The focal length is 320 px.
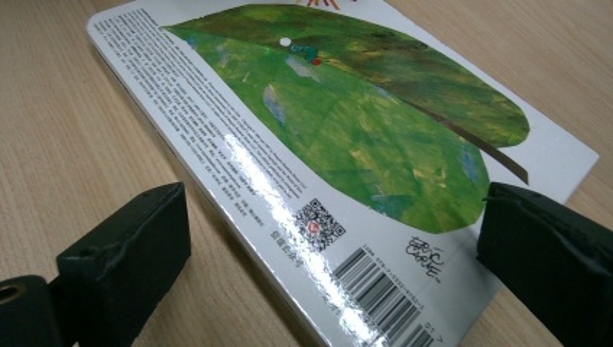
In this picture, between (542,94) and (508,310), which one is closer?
(508,310)

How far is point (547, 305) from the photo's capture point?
0.207ft

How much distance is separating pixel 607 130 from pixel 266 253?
179mm

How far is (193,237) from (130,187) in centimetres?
3.0

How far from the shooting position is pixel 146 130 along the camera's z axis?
0.405 feet

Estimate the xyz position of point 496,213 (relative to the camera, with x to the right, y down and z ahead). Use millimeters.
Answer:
(47, 10, 76)

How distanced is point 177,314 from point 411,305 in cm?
6.8

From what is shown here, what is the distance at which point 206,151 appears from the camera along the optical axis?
0.107 meters

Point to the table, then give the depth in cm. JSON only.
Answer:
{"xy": [58, 145], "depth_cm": 11.6}

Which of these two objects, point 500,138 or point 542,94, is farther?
point 542,94

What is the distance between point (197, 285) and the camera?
0.098 metres

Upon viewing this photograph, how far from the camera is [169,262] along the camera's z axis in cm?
7.6

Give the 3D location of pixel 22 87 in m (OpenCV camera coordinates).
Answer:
(-0.114, -0.035, 0.126)

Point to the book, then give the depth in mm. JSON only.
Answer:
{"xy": [340, 123], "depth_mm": 105}

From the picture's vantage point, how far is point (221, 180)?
10.0 centimetres

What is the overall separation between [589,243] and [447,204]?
0.041m

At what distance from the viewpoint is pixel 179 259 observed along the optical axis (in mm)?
81

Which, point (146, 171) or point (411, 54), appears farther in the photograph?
point (411, 54)

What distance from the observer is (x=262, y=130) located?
10.3cm
